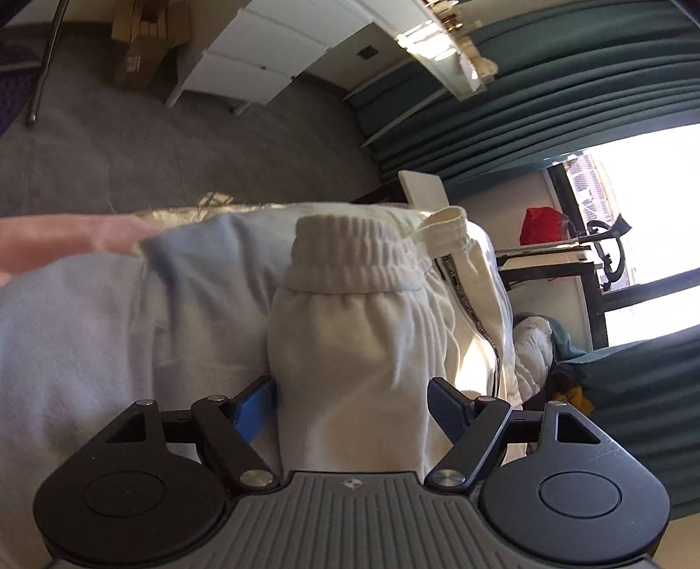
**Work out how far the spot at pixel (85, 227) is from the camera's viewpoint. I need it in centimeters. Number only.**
14.4

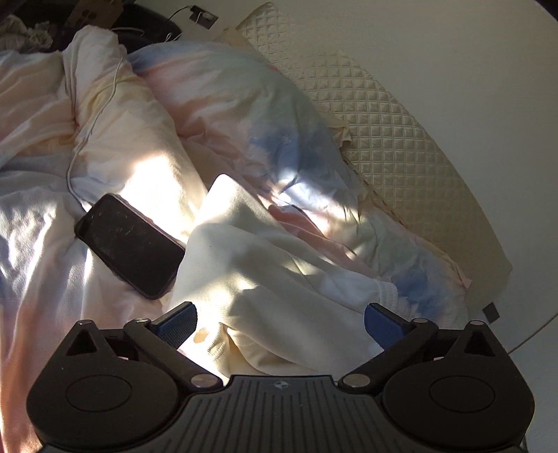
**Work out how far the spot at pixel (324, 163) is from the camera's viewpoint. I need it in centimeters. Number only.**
58.1

